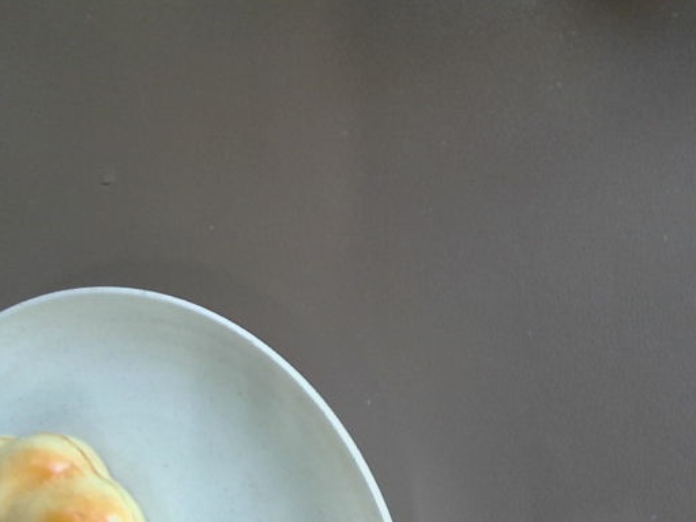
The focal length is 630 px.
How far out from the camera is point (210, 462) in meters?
0.200

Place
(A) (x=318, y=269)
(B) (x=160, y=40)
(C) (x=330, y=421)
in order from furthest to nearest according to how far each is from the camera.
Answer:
1. (B) (x=160, y=40)
2. (A) (x=318, y=269)
3. (C) (x=330, y=421)

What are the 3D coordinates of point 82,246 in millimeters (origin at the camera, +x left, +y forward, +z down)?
(102, 238, -6)

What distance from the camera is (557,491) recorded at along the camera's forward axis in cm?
18.1

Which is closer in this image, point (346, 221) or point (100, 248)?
point (346, 221)

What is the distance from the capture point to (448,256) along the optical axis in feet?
0.647

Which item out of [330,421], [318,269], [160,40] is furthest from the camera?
[160,40]

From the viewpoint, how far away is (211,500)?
0.198 meters

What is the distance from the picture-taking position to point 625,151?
0.185 meters

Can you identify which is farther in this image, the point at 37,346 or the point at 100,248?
the point at 100,248

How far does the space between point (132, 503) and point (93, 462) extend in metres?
0.019

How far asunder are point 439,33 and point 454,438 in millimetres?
128

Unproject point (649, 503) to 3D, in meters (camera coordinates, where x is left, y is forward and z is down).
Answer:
(-0.082, 0.174, 0.066)

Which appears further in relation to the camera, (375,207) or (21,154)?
(21,154)

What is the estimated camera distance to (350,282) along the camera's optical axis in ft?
0.675

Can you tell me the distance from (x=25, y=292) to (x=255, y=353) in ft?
0.360

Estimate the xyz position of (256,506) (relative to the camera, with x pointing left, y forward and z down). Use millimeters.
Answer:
(28, 194, 76)

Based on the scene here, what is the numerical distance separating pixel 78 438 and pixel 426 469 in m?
0.118

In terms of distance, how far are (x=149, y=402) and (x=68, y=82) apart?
0.132 m

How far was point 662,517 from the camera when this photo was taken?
17.3 centimetres

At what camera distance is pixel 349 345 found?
0.204m

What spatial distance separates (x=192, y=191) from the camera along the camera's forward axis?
0.741 ft

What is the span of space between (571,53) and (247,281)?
0.126m
